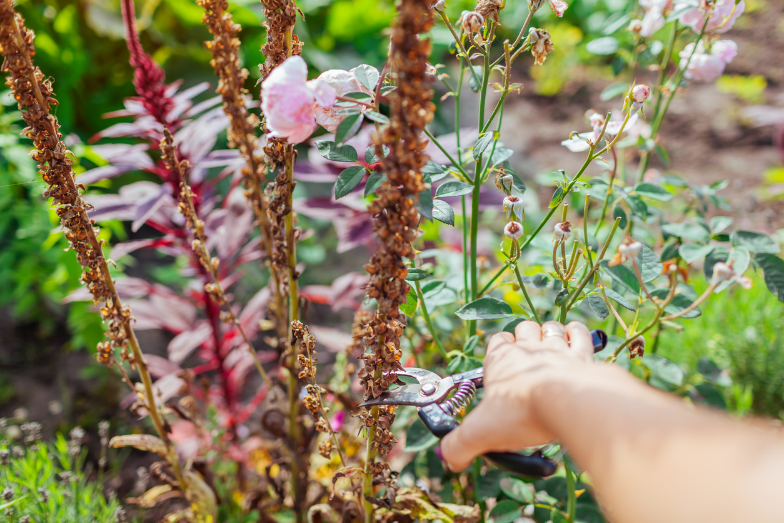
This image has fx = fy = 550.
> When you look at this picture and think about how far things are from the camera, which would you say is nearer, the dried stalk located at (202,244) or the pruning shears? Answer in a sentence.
Depth-wise, of the dried stalk located at (202,244) and the pruning shears, the nearer is the pruning shears.
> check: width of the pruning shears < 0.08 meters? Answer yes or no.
Yes
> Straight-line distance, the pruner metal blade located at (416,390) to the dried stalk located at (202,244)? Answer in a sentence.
The distance from the pruner metal blade located at (416,390) to the dried stalk located at (202,244) is 0.265 meters.
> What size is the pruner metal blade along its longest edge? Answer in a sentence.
The physical length of the pruner metal blade comes to roughly 0.078 meters.
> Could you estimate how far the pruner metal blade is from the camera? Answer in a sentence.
Relative to the camera, the pruner metal blade sits at a depth of 0.457 meters.
